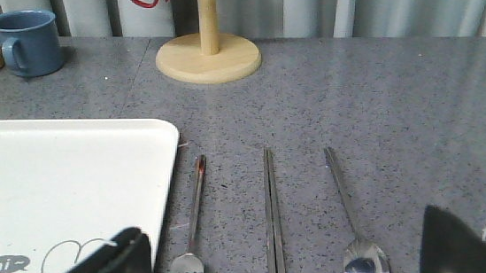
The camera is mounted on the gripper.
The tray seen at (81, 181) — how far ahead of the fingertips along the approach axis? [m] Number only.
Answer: 0.272
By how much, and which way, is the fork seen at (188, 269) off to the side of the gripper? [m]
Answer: 0.073 to the left
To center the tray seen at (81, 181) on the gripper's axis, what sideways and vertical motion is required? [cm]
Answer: 19.2 to the left, 11.3 down
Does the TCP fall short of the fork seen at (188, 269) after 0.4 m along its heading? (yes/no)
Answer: No
